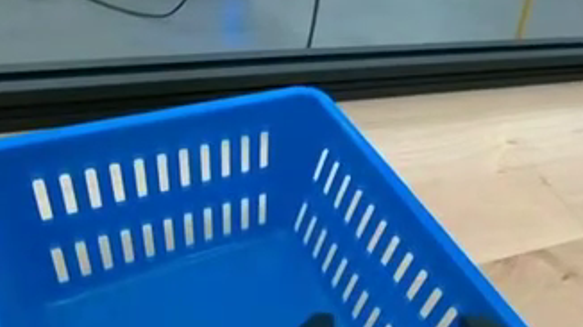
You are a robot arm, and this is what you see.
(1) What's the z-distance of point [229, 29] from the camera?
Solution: Somewhere near 200cm.
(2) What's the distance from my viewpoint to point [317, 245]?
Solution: Somewhere near 21cm.
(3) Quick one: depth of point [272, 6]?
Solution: Point [272, 6] sits about 216cm away.
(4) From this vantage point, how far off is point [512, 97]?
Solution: About 33cm from the camera.
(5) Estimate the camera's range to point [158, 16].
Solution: Maybe 199cm.
